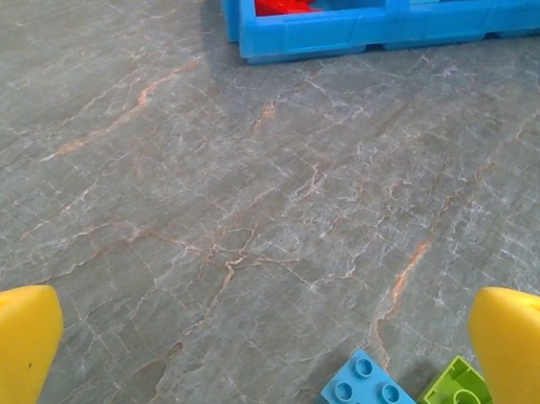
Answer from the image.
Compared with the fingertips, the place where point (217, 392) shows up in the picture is lower.
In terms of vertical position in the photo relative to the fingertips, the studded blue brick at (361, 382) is further down.
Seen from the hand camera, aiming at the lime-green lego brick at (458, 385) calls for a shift down.
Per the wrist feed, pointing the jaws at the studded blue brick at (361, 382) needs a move down.
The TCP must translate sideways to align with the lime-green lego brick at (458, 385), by 10 cm to the right.
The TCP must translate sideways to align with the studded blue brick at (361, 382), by 5 cm to the right.
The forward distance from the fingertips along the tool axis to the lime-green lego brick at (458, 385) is 6 cm.
